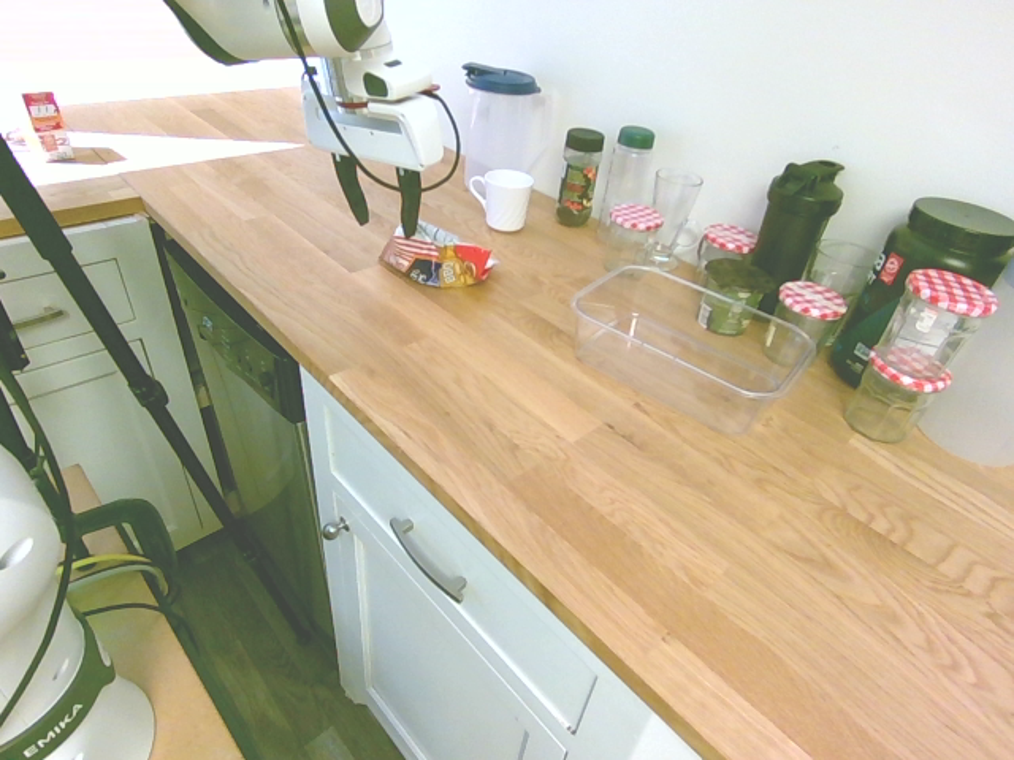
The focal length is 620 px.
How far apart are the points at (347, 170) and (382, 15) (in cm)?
21.5
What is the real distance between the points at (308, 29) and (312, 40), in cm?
1.1
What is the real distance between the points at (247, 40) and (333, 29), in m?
0.085
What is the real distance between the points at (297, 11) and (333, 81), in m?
0.124
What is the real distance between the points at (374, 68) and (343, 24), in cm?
9.7
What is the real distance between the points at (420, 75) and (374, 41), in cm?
5.7
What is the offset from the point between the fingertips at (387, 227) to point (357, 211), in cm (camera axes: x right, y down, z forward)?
-4.0, -2.1, 0.2
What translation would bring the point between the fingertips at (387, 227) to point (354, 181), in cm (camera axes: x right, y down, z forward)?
-3.9, -5.5, -1.9
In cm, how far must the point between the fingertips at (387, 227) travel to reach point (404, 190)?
8.4
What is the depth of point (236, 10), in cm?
55.4
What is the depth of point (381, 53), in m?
0.665
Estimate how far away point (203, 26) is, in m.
0.563
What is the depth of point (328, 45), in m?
0.574
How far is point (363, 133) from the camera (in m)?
0.725
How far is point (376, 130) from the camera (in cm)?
71.1
